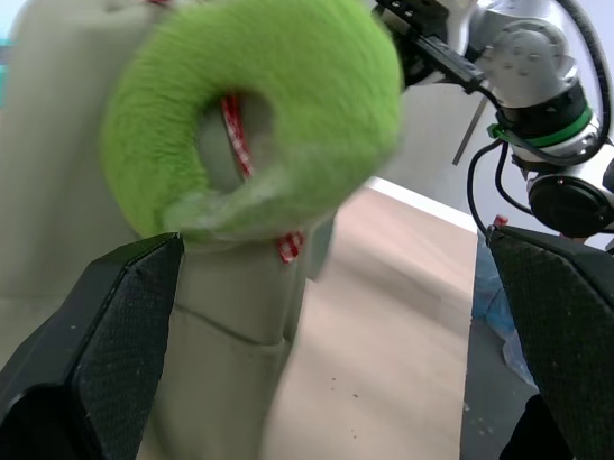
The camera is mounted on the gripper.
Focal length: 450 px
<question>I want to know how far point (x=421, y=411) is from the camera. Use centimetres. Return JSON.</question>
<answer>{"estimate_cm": 29.6}</answer>
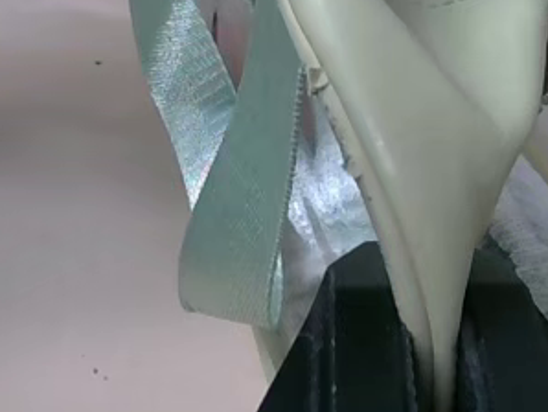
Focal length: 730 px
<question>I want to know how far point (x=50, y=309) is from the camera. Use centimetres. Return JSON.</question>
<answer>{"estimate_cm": 23.5}</answer>
